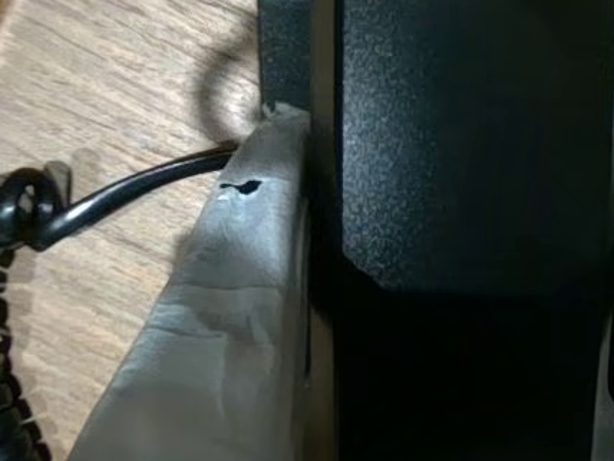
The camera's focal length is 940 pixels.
Query: What's the range from the camera to point [551, 56]?
Result: About 88 millimeters
Query: What's the range from the camera to point [69, 253]?
Result: About 208 millimeters
Query: What's the range from the camera to point [53, 318]?
Result: About 211 millimeters
